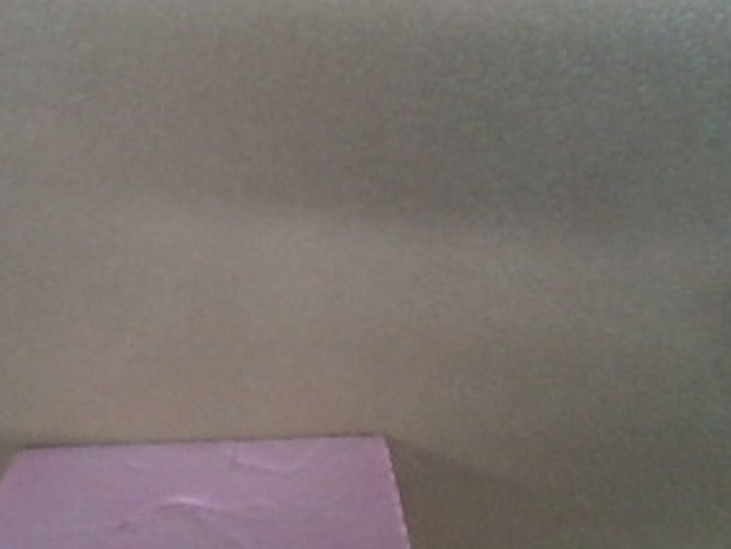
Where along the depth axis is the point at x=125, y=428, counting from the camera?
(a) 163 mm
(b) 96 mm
(a)
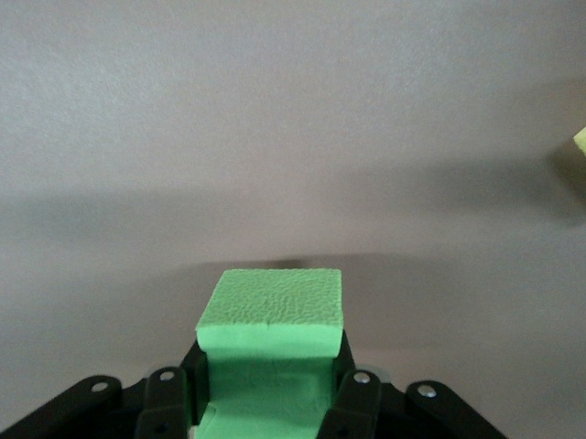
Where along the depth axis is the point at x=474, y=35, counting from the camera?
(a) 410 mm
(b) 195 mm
(b)
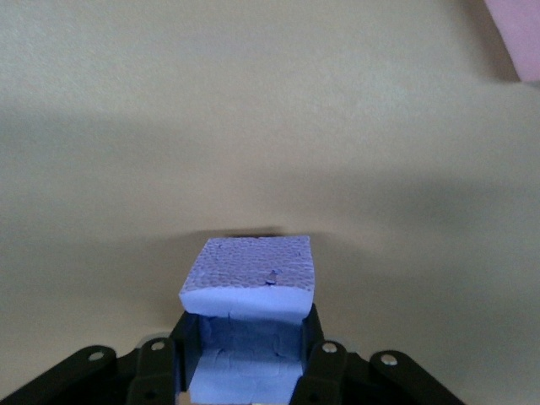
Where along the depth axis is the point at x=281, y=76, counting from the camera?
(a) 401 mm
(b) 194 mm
(b)
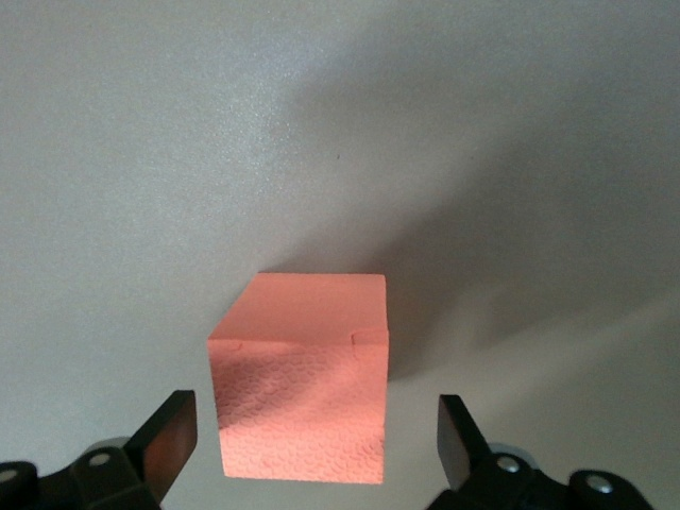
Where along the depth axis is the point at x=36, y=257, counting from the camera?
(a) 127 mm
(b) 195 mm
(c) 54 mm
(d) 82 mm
(b)
